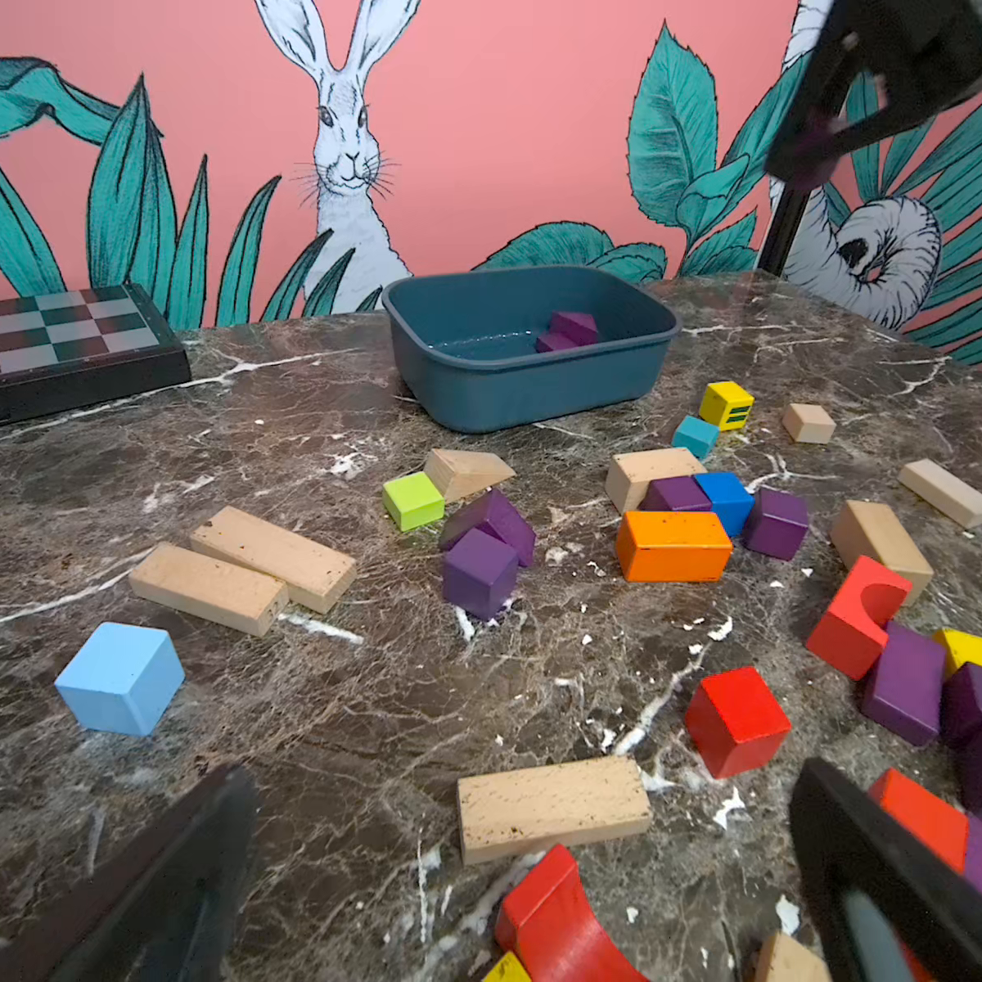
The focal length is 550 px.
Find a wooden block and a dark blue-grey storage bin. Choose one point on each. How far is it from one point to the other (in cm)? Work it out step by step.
Wooden block: pixel (578, 803), depth ≈ 21.5 cm
Dark blue-grey storage bin: pixel (470, 322), depth ≈ 55.3 cm
Offset in the image plane ≈ 27.5 cm
Depth offset = 55.3 − 21.5 = 33.8 cm
Distance = √(offset in the image plane² + depth offset²) = √(27.5² + 33.8²) = 43.6 cm
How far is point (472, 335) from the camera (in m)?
0.560
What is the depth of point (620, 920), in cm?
19.9
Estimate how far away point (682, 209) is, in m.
0.750
